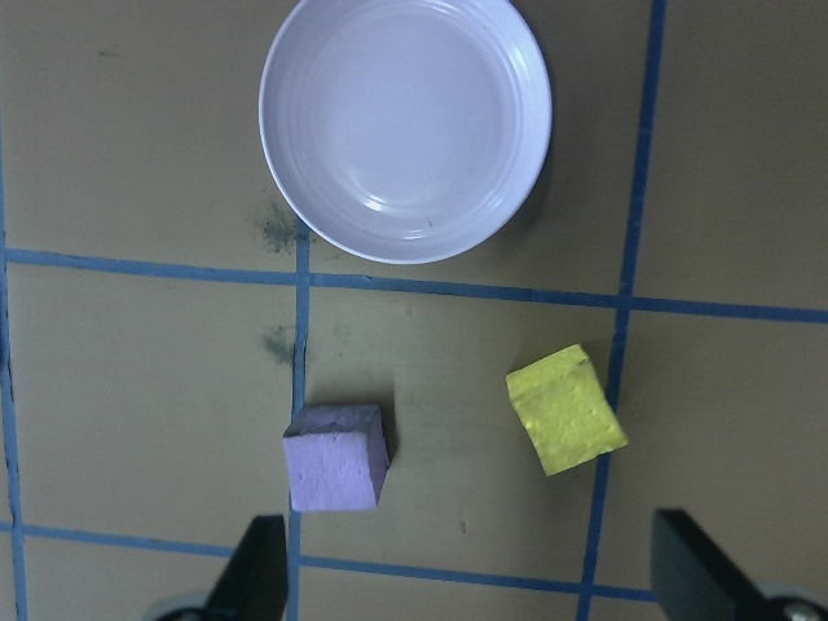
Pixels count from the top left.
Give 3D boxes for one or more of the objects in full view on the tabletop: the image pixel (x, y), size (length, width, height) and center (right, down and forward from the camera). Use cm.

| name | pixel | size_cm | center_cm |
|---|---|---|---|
| yellow cube | [559, 399] | [6.6, 5.8, 6.0] | [10.5, 6.6, 42.7] |
| purple cube | [337, 457] | [6.4, 6.2, 6.0] | [-5.3, 10.5, 44.6] |

